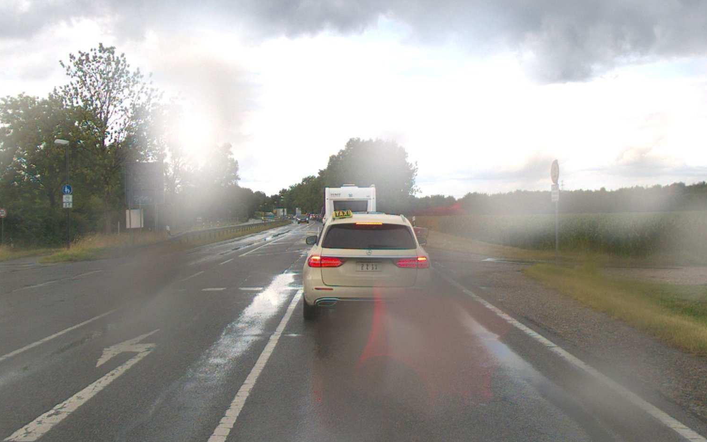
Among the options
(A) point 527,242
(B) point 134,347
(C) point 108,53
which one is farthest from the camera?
(C) point 108,53

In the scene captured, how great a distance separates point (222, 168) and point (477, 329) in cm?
6026

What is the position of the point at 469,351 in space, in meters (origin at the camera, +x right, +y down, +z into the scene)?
(1.27, 1.36, 8.35)

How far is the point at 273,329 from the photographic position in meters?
9.77

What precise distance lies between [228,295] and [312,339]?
5074 millimetres

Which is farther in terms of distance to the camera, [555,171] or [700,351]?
[555,171]

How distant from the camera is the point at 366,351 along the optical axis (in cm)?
812

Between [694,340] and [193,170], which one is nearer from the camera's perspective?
[694,340]

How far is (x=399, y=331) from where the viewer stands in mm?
9641

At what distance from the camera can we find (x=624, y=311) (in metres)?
12.3

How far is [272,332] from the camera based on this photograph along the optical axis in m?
9.50

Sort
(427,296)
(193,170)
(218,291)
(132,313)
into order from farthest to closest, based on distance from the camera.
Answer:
1. (193,170)
2. (218,291)
3. (132,313)
4. (427,296)

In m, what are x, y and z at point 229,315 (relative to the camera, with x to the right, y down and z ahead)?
(-1.82, 1.31, 11.16)

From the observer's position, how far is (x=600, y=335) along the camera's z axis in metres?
9.78

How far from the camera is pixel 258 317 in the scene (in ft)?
35.4

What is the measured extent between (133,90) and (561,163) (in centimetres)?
3479

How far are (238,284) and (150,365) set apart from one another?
8886mm

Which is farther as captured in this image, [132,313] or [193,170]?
[193,170]

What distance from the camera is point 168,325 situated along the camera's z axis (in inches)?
396

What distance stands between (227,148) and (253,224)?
15489mm

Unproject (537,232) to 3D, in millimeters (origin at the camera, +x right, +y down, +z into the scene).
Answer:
(9837, 583, 40656)

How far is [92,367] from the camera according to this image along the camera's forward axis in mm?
7272

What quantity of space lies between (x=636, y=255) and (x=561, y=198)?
461 inches
